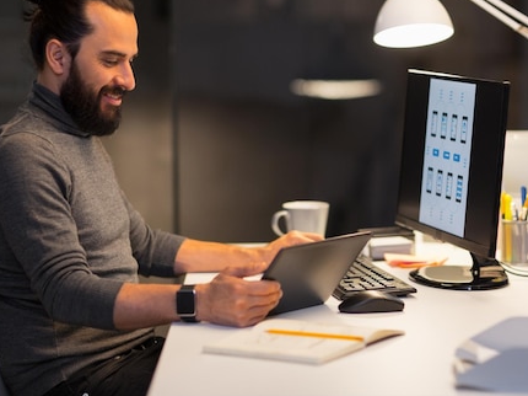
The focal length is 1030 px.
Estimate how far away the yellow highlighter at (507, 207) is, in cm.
228.7
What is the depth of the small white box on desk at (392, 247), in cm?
240.4
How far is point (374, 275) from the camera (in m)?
2.043
